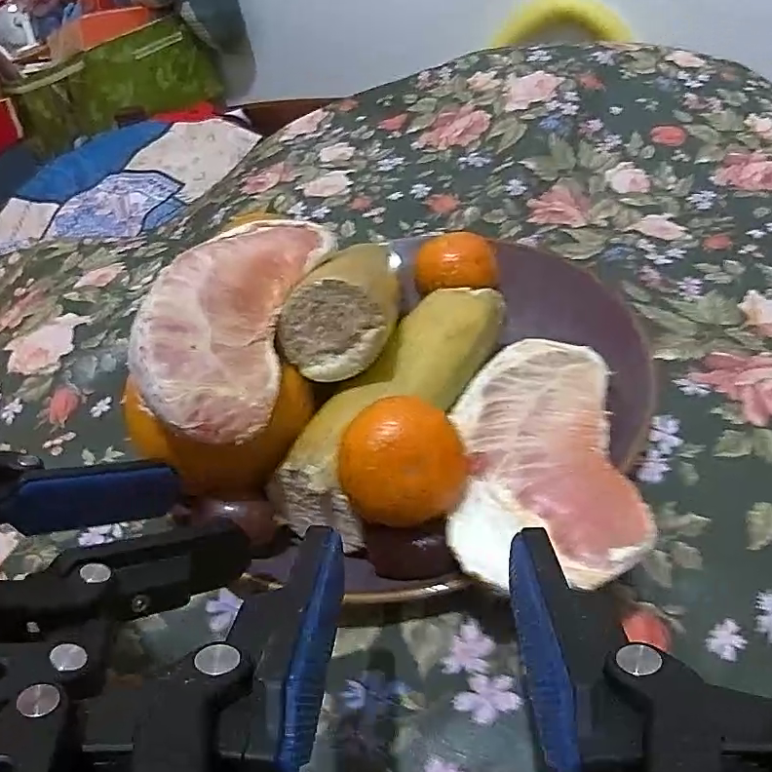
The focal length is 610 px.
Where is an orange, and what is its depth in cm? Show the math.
Position in the image: (403, 455)
Endpoints: (403, 396), (403, 526)
Apparent size = 526 - 396 = 130 px
True size ~ 3.3 cm
Depth = focal length * true size / apparent size = 610 * 3.3 / 130 = 15.5 cm
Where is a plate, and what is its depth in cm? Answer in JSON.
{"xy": [560, 301], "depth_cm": 24.5}
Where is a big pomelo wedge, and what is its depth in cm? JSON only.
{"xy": [203, 332], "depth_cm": 16.1}
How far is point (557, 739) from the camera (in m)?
0.073
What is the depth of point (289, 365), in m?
0.186
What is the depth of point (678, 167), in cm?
41.4
